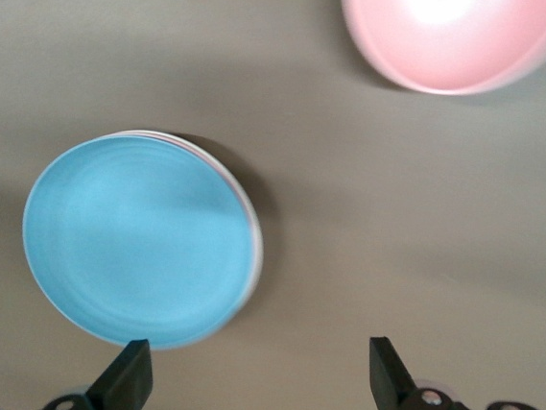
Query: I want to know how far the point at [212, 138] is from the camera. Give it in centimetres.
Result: Around 33.1 cm.
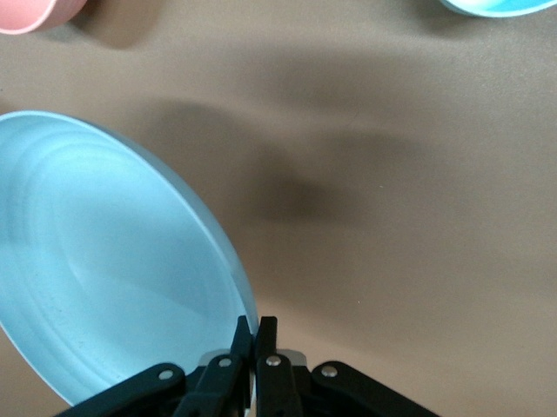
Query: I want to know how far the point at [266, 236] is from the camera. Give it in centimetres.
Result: Around 31.4 cm.
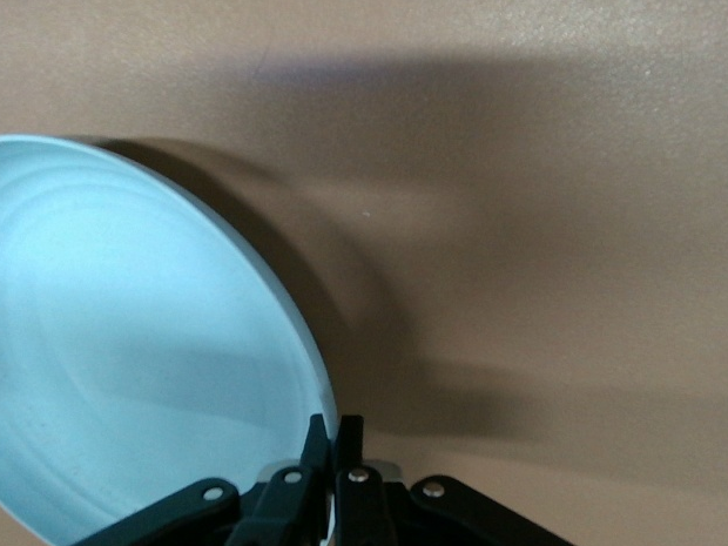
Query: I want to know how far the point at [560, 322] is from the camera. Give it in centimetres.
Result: Around 14.2 cm.
